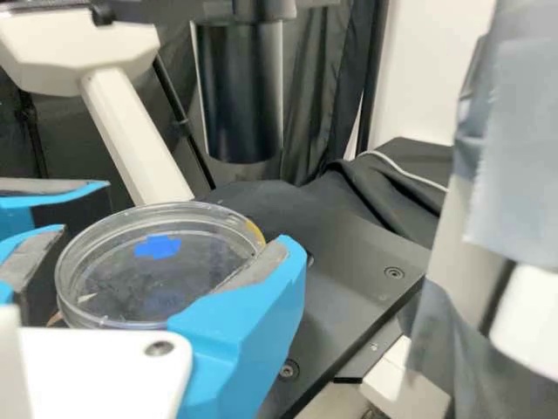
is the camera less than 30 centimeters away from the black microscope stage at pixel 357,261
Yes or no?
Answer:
yes
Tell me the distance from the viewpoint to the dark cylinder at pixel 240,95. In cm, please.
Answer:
19.1 centimeters
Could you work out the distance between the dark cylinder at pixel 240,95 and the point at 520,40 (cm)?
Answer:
12.9 centimeters
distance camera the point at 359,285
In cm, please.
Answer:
23.8 centimeters
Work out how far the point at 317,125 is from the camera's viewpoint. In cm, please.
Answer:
111.1 centimeters
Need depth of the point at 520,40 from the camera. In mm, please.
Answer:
87 millimeters
